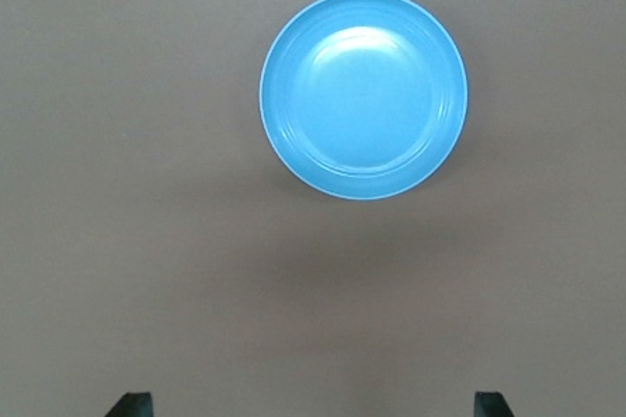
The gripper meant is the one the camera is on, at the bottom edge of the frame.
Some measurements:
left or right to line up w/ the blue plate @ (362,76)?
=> right
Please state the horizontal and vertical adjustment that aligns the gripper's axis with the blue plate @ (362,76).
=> right: 0.9 inches; up: 5.8 inches
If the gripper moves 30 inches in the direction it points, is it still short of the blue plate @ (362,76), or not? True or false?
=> false
